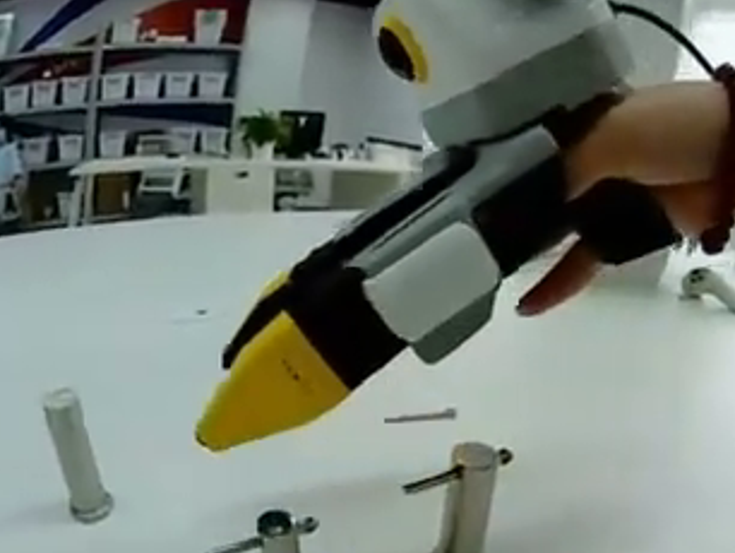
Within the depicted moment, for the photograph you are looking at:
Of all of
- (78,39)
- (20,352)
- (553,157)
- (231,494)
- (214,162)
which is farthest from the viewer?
(78,39)

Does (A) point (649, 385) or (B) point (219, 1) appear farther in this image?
(B) point (219, 1)

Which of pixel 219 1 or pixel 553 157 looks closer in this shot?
pixel 553 157

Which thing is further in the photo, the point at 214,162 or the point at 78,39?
the point at 78,39

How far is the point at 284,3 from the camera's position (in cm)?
496.3

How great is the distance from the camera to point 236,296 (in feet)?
1.79

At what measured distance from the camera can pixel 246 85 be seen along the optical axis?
16.266ft

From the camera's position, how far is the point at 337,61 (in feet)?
17.45

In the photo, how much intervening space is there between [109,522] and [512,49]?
0.26 metres

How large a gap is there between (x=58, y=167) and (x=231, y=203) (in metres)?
2.75

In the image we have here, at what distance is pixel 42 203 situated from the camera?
13.952 ft

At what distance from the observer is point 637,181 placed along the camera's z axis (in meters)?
0.15

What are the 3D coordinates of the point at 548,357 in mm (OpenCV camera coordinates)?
(169, 73, 448)

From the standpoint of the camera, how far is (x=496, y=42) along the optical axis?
130mm

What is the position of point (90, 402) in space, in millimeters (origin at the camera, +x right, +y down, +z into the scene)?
(-200, 79, 315)

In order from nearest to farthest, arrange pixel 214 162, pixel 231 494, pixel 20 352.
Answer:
pixel 231 494 → pixel 20 352 → pixel 214 162

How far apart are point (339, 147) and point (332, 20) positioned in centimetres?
218.4

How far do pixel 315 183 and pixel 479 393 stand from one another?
14.228 ft

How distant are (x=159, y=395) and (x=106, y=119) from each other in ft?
16.57

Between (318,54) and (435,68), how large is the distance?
222.13 inches

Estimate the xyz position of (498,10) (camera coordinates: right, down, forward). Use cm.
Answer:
(3.4, -7.8, 12.9)

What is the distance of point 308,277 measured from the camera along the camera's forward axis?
180 millimetres

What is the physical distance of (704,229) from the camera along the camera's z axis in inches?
5.76
